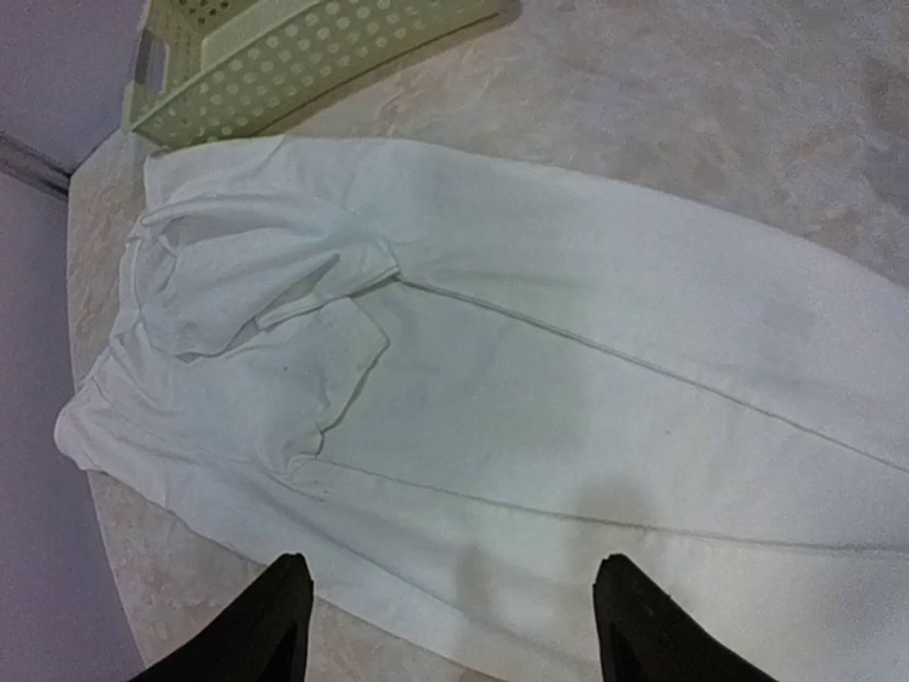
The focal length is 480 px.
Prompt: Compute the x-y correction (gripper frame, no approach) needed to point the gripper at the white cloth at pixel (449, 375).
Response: It's 0.2 cm to the left and 4.0 cm down.

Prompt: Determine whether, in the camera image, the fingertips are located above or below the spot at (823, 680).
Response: The fingertips appear above the spot at (823, 680) in the camera image.

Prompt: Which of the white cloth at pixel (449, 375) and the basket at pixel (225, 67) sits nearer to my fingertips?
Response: That's the white cloth.

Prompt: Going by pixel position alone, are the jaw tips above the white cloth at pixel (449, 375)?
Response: No.

